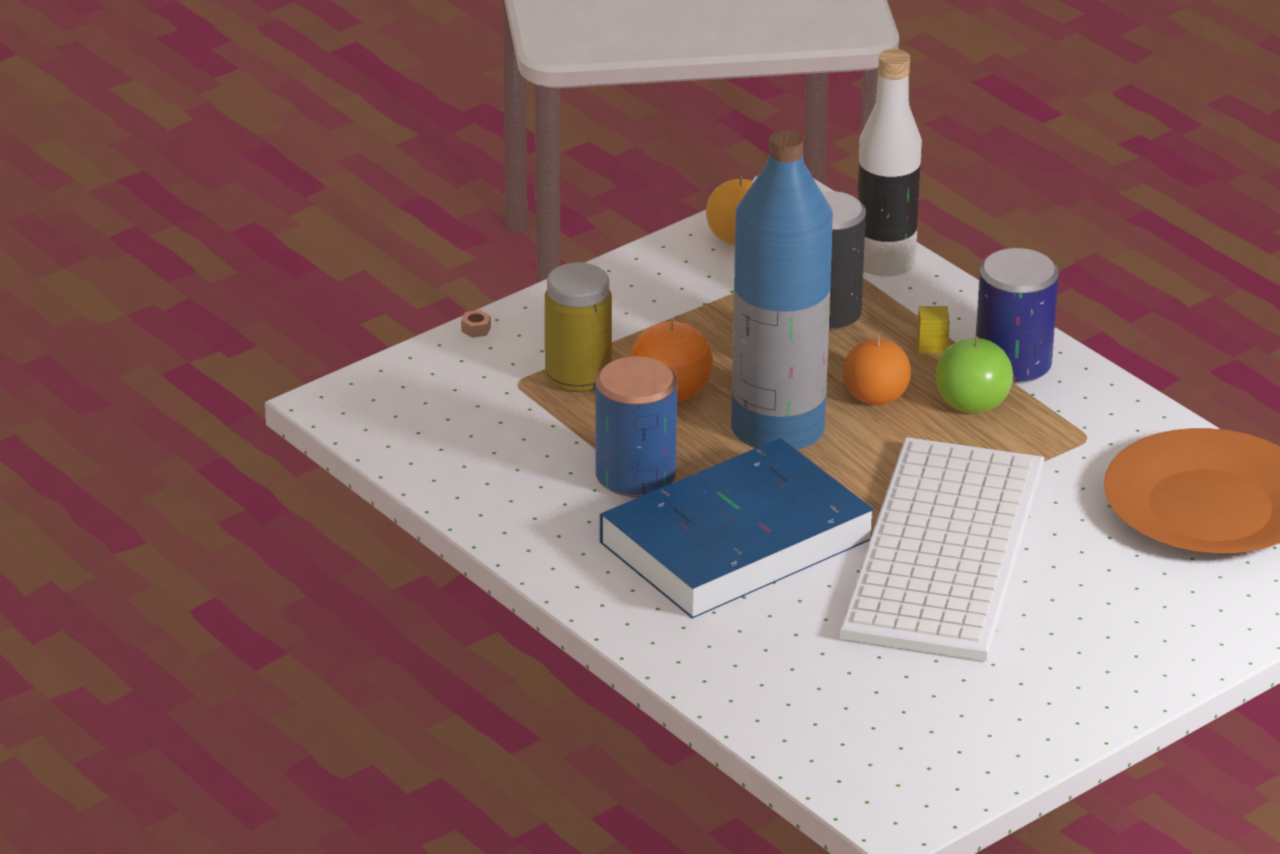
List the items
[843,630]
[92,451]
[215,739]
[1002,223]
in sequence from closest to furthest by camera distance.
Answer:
[843,630] → [215,739] → [92,451] → [1002,223]

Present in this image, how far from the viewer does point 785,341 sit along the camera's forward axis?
4.024 metres

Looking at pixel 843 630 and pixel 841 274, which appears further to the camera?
pixel 841 274

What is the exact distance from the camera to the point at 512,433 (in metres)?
4.117

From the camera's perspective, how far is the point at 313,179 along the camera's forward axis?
5.694 metres

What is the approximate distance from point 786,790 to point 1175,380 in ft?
5.757

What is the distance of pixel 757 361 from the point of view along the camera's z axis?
13.267 feet

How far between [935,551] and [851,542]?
0.079m

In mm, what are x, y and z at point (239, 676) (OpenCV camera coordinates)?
(-438, 273, 4842)

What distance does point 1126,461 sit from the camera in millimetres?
4055

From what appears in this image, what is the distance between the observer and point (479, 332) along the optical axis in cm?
424.7

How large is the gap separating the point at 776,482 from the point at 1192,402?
4.599ft

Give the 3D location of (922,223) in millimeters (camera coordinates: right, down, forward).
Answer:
(358, -258, 5616)

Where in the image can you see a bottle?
(890,172)

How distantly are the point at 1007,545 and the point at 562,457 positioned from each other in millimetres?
428

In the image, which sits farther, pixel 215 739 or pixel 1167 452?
pixel 215 739

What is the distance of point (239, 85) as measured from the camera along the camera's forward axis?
19.320 feet

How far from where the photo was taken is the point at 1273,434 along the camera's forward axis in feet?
17.176
